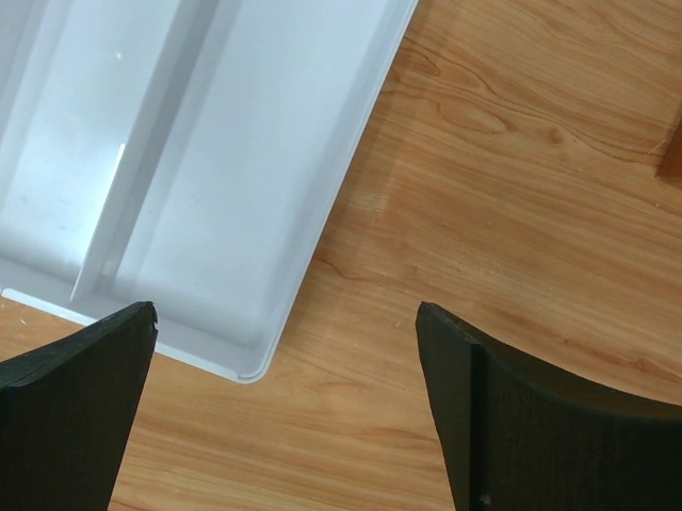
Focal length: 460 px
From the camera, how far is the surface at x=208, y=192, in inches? 9.9
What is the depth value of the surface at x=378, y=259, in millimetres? 275
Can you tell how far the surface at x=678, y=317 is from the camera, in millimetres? 311
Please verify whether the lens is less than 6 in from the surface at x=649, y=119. No.
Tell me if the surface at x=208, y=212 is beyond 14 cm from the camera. Yes.
